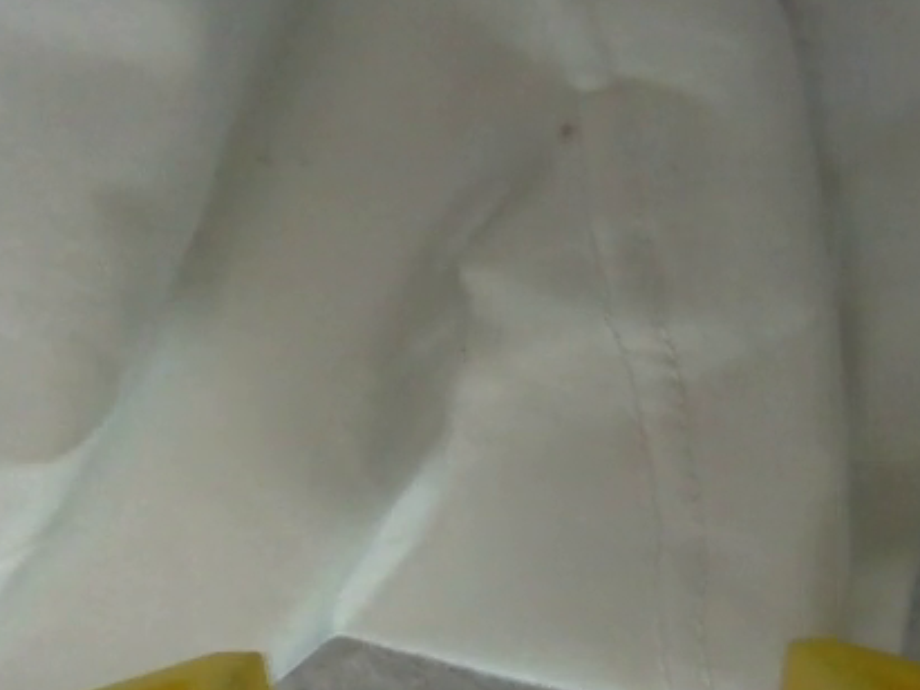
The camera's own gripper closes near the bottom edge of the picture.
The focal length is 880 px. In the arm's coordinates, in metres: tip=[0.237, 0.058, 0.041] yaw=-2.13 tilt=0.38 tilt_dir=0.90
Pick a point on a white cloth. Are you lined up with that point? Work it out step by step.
White cloth: pixel (412, 234)
Spot straight below the gripper: (607, 536)
Error right in the picture ~ -0.025 m
Error up in the picture ~ 0.041 m
Picture right, in the arm's axes = (cos(yaw), sin(yaw)) = (cos(-2.13), sin(-2.13)) = (-0.531, -0.848)
Picture up, in the arm's axes = (-sin(yaw), cos(yaw)) = (0.848, -0.531)
Move = error right * picture right + error up * picture up = -0.025 * (-0.531, -0.848) + 0.041 * (0.848, -0.531) = (0.048, -0.001) m
New position = tip + move = (0.237, 0.058) + (0.048, -0.001) = (0.285, 0.057) m
Length of the move = sqrt(0.048**2 + (-0.001)**2) = 0.048 m
Lined up (within 0.02 m)? 0.048 >= 0.02, so no
